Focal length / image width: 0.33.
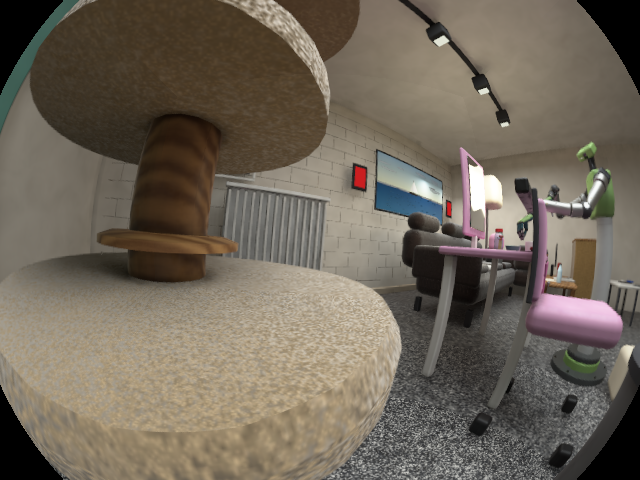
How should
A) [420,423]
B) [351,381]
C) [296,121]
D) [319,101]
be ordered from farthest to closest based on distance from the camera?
[420,423], [296,121], [319,101], [351,381]

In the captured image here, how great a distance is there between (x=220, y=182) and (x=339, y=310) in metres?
2.289

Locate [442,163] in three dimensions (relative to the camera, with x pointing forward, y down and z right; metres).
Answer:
(4.143, -1.783, 2.855)

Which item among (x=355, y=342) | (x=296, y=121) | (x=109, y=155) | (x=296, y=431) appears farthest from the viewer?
(x=109, y=155)

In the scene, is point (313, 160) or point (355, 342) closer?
point (355, 342)

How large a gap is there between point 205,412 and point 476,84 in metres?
2.825

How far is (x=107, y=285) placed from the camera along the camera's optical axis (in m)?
0.200

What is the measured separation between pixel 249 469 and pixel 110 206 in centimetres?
275.5

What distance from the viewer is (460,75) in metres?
1.588

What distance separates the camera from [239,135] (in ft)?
1.318

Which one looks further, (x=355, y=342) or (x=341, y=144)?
(x=341, y=144)

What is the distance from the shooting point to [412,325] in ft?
5.839

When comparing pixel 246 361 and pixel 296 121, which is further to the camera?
pixel 296 121

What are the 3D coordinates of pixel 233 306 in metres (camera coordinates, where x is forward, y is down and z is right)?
(0.252, 0.087, -0.113)

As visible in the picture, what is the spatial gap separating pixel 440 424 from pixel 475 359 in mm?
747

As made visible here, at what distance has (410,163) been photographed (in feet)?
11.674

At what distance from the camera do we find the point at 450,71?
1590 millimetres

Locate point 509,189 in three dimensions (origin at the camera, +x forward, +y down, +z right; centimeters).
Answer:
(301.1, -103.2, 387.3)

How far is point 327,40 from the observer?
51.8cm

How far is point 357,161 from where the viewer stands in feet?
9.758

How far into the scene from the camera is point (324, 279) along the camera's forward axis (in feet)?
1.710

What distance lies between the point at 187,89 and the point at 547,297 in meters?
1.255

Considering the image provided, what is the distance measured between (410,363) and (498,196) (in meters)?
1.611
